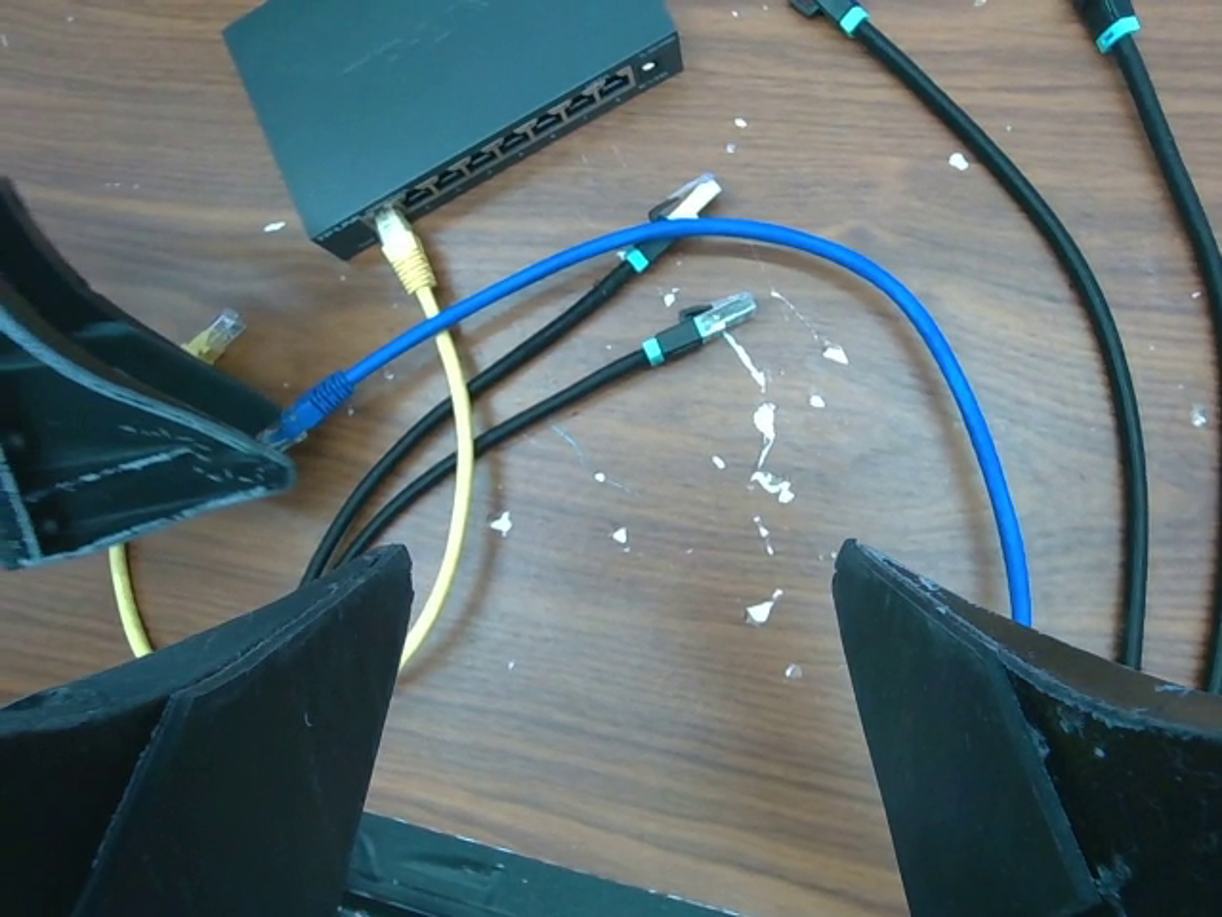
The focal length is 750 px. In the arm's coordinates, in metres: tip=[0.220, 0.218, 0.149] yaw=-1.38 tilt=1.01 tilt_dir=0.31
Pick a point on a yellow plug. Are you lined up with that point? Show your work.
Yellow plug: at (398, 237)
Going straight down, the gripper lands at: (691, 560)
Offset right in the image ≈ -0.109 m
Offset up in the image ≈ 0.123 m
Image right, in the arm's axes = (cos(yaw), sin(yaw)) = (cos(-1.38), sin(-1.38)) = (0.190, -0.982)
Image up, in the arm's axes = (-sin(yaw), cos(yaw)) = (0.982, 0.190)
Move = offset right × image right + offset up × image up = -0.109 × (0.190, -0.982) + 0.123 × (0.982, 0.190) = (0.100, 0.130) m
Target = tip + move = (0.220, 0.218) + (0.100, 0.130) = (0.320, 0.348) m
Distance to move = √(0.100² + 0.130²) = 0.164 m
Lined up (within 0.02 m)? 0.164 ≥ 0.02, so no
